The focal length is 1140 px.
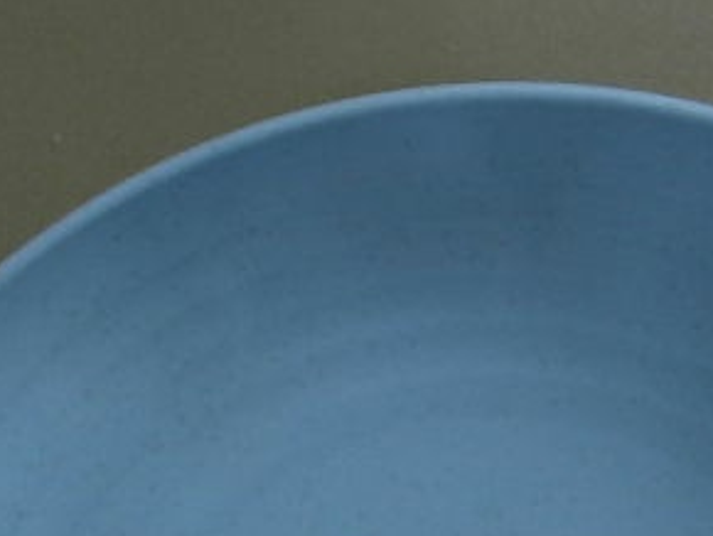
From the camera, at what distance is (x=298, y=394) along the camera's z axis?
0.597 ft

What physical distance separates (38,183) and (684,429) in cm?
11.8

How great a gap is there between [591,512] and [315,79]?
87mm

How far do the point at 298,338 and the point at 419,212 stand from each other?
1.11 inches

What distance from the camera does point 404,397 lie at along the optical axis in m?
0.181

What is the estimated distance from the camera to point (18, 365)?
171 mm

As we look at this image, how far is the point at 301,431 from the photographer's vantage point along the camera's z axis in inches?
7.16

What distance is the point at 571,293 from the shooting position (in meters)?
0.176

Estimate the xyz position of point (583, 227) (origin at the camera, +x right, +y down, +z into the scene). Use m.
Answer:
(0.034, -0.006, 0.171)

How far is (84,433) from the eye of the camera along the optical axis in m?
0.177

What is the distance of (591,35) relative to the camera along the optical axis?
0.194 m

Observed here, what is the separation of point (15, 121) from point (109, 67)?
0.064 feet

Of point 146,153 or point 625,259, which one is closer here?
point 625,259

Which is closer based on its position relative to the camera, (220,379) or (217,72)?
(220,379)

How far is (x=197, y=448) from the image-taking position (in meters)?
0.181

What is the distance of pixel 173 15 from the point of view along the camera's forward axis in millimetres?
206

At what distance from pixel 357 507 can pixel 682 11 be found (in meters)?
0.099

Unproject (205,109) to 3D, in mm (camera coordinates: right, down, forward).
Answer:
(-26, -28, 202)

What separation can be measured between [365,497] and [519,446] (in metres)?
0.026

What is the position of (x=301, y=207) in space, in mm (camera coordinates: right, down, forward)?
(-8, -9, 172)
